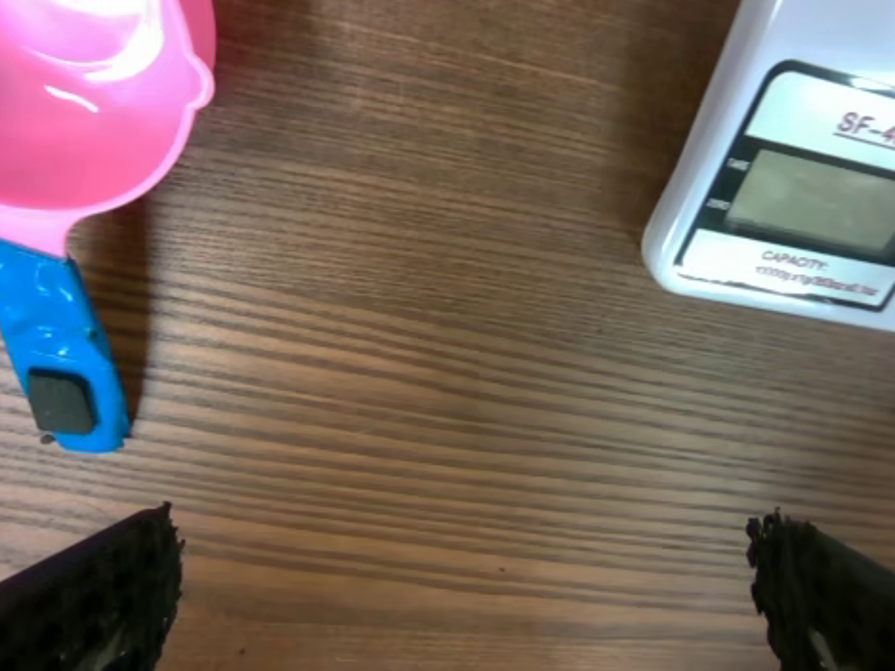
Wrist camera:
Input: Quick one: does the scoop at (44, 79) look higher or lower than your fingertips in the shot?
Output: higher
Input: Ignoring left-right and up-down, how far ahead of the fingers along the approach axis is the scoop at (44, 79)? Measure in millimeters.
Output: roughly 74 millimeters
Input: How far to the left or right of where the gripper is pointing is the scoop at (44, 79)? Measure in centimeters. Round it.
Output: 9 centimeters left
